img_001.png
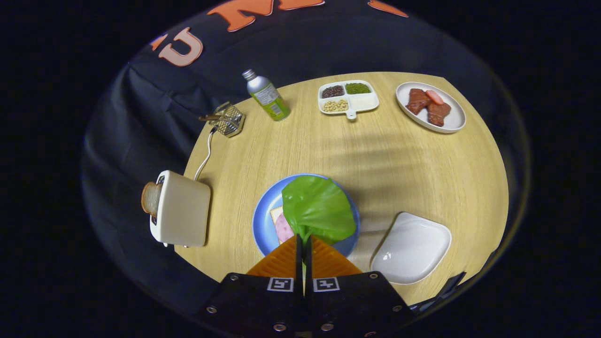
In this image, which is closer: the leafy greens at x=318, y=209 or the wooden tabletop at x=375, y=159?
Of the leafy greens at x=318, y=209 and the wooden tabletop at x=375, y=159, the shallower in depth is the leafy greens.
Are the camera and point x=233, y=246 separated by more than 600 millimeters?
nope
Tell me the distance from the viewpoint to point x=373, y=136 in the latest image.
The camera depth at point x=373, y=136 in the latest image is 302 millimeters.
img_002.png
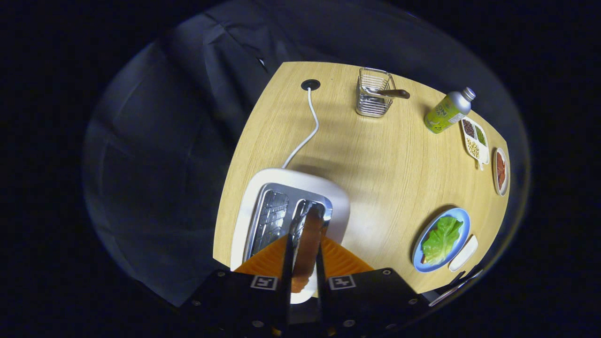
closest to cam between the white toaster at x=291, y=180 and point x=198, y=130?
The white toaster at x=291, y=180 and point x=198, y=130 differ in depth, and the closer of them is the white toaster at x=291, y=180.
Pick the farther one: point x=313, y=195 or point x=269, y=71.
Between point x=313, y=195 and point x=269, y=71, the object deeper in the scene is point x=269, y=71.
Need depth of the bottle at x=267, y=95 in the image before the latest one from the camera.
The distance between the lens and the bottle at x=267, y=95 in the image before the latest one is 333 millimeters.
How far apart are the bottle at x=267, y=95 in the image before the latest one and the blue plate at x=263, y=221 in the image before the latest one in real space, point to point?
A straight line from the bottle at x=267, y=95 in the image before the latest one to the blue plate at x=263, y=221 in the image before the latest one would be 340 millimeters long.
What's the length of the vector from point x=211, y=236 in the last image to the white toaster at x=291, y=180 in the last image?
The distance of point x=211, y=236 in the last image from the white toaster at x=291, y=180 in the last image is about 642 millimeters.
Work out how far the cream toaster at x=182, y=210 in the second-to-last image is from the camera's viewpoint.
The estimated depth of the cream toaster at x=182, y=210 in the second-to-last image from the camera is 299 millimeters.
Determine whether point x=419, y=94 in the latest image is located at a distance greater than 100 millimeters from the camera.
yep
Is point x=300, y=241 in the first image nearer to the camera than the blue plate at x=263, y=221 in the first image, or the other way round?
Of the blue plate at x=263, y=221 in the first image and point x=300, y=241 in the first image, the one in front from the camera's view is point x=300, y=241 in the first image.
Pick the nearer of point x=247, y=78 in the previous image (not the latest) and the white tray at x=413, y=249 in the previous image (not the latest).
The nearer to the camera, of point x=247, y=78 in the previous image (not the latest) and the white tray at x=413, y=249 in the previous image (not the latest), is the white tray at x=413, y=249 in the previous image (not the latest).
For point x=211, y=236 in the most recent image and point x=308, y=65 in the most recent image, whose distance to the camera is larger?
Out of point x=211, y=236 in the most recent image and point x=308, y=65 in the most recent image, the one further from the camera is point x=211, y=236 in the most recent image.
